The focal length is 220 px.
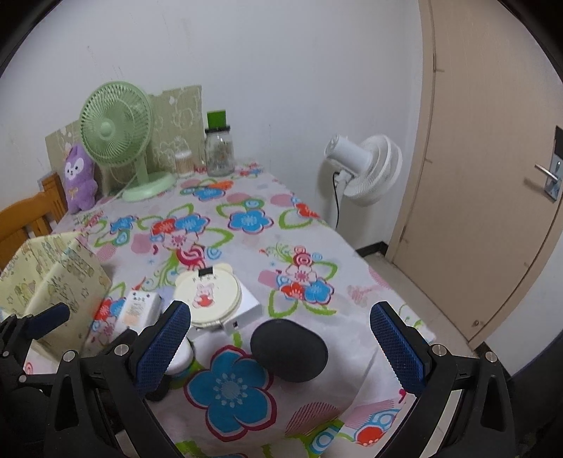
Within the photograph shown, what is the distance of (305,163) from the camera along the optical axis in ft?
2.682

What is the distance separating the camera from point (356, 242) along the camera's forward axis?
1.239 m

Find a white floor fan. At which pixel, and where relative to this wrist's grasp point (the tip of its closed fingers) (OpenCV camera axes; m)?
[366,169], offset (0.298, -0.285, 0.551)

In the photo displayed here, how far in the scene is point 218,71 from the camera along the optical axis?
0.502 meters

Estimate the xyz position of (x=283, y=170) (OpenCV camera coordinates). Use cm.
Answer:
(1.4, -27.0, 80.1)

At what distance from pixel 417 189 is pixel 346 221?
46.4 centimetres

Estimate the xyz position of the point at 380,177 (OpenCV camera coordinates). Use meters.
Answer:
(0.321, -0.203, 0.615)

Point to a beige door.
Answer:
(492, 175)

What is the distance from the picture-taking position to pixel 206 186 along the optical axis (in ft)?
1.713

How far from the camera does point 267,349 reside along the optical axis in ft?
0.588

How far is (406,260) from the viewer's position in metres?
1.216

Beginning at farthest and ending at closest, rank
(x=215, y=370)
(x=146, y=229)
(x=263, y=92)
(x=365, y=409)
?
(x=263, y=92)
(x=146, y=229)
(x=215, y=370)
(x=365, y=409)

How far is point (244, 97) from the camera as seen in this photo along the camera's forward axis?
586 mm

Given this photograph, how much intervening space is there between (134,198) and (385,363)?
0.622 metres

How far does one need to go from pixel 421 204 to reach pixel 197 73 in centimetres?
120.5

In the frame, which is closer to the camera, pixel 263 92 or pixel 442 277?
pixel 263 92

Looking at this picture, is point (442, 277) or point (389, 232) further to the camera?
point (389, 232)

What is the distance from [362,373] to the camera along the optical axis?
16.9cm

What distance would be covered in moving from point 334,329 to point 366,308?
0.169 ft

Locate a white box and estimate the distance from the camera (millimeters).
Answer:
(242, 310), 204 millimeters
